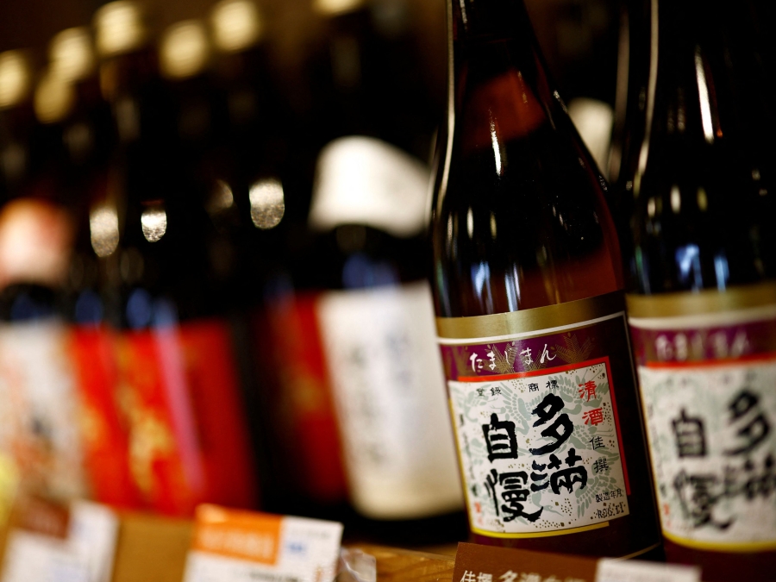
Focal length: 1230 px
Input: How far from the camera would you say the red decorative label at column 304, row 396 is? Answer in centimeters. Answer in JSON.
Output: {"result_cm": 90.3}
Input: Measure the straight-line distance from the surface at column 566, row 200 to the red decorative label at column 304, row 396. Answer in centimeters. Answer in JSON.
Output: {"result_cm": 33.4}
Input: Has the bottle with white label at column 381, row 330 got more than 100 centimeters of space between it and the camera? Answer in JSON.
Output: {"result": false}
